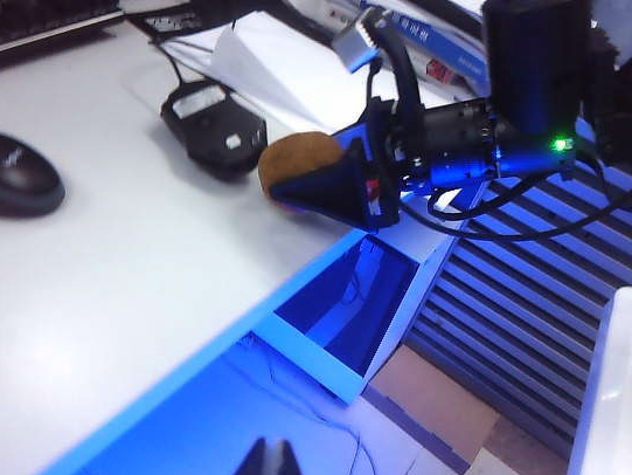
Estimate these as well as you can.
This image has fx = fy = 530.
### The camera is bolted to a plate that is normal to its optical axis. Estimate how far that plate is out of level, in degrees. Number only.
51

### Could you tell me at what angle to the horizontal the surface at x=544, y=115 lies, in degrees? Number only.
89

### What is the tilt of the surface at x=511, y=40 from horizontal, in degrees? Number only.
77

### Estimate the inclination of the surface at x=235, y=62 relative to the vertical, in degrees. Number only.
0

